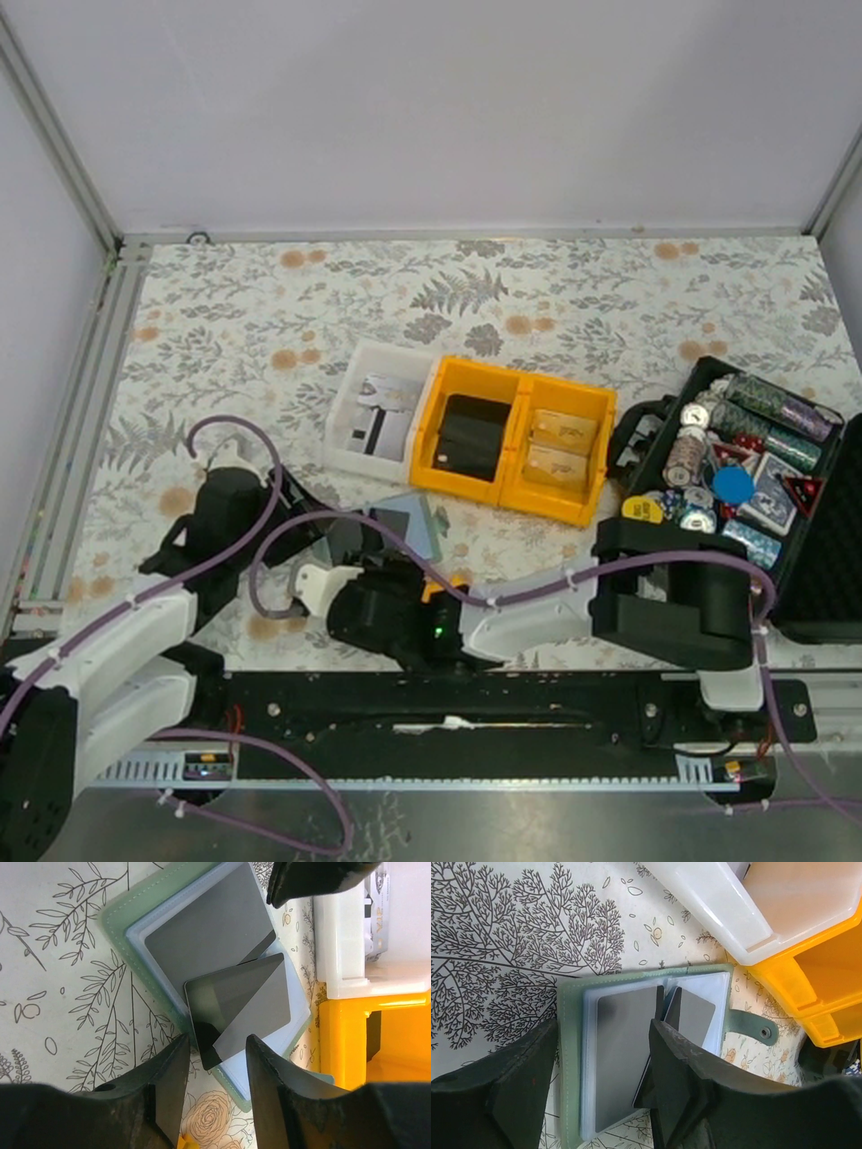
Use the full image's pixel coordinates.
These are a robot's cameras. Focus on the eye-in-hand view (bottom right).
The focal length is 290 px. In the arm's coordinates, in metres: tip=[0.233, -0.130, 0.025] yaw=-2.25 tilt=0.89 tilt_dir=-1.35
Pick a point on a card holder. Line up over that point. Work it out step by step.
Card holder: pixel (572, 1048)
Where the gripper would land: (590, 1020)
Error right in the picture ≈ -0.009 m
Error up in the picture ≈ -0.015 m
Picture right, in the arm's axes = (cos(yaw), sin(yaw)) = (cos(-2.25), sin(-2.25)) = (-0.628, -0.778)
Picture up, in the arm's axes = (-sin(yaw), cos(yaw)) = (0.778, -0.628)
Move = error right · picture right + error up · picture up = -0.009 · (-0.628, -0.778) + (-0.015) · (0.778, -0.628) = (-0.006, 0.016) m
New position = tip + move = (0.233, -0.130) + (-0.006, 0.016) = (0.227, -0.114) m
Length of the move = √((-0.006)² + 0.016²) = 0.017 m
Lined up already (within 0.02 m)? 0.017 < 0.02, so yes
